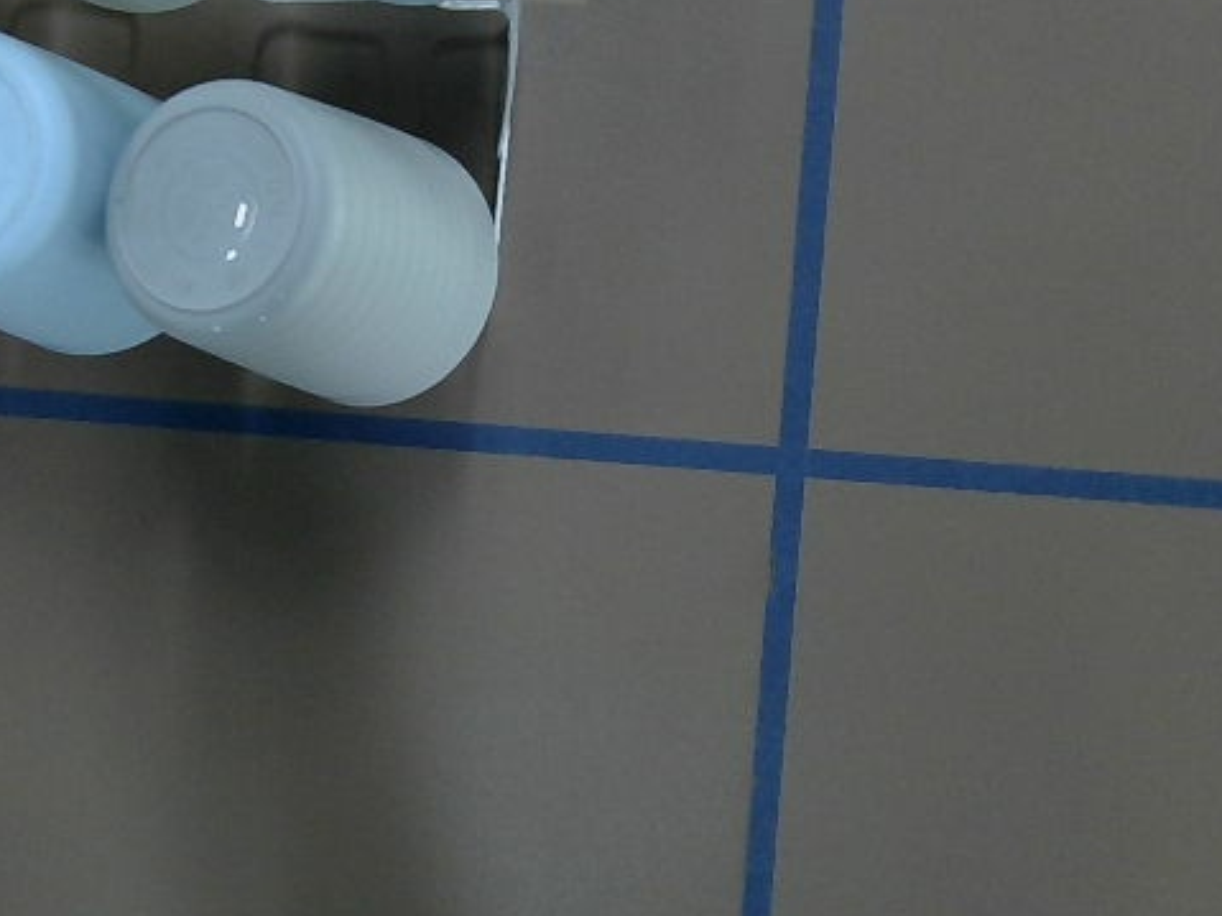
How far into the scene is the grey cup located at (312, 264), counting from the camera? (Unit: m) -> about 0.241 metres
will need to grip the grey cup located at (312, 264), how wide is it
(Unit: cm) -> about 6.1 centimetres
